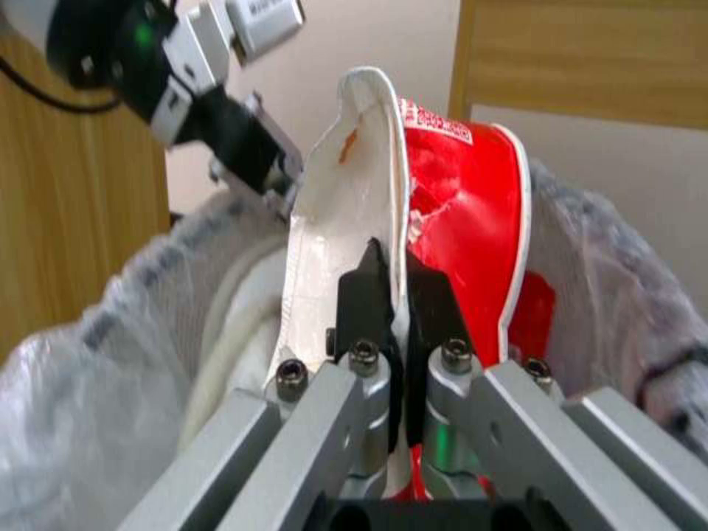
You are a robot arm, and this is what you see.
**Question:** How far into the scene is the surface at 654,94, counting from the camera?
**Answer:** 33.0 centimetres

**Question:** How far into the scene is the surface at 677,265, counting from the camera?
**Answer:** 73.5 centimetres

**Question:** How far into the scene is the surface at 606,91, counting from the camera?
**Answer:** 34.2 centimetres

